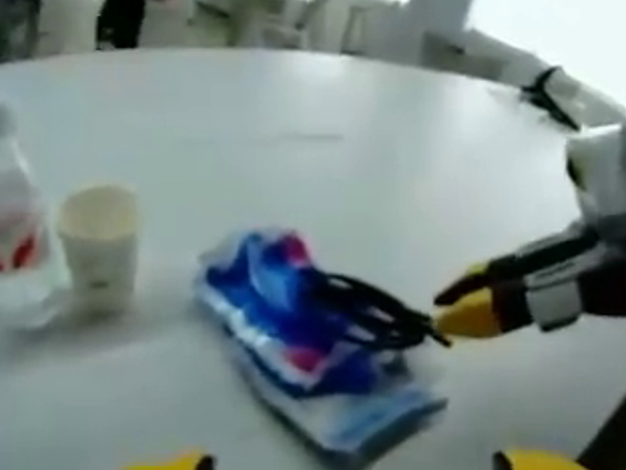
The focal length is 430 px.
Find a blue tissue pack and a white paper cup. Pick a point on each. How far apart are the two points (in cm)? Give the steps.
Blue tissue pack: pixel (352, 398), depth ≈ 29.8 cm
White paper cup: pixel (97, 217), depth ≈ 27.6 cm
Gap across the image ≈ 23.2 cm
Depth gap = 29.8 − 27.6 = 2.2 cm
Distance = √(gap across the image² + depth gap²) = √(23.2² + 2.2²) = 23.3 cm
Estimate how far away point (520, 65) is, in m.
2.47
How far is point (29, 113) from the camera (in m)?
0.52
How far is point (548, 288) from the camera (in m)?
0.23
